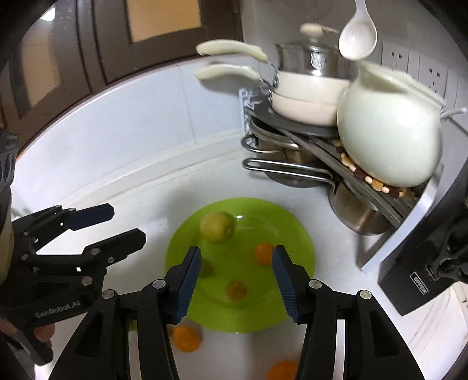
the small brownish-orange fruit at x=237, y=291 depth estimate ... 0.206 m
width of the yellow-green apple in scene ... 0.053 m
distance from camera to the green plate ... 0.266 m
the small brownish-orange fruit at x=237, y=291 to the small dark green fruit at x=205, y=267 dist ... 0.063 m
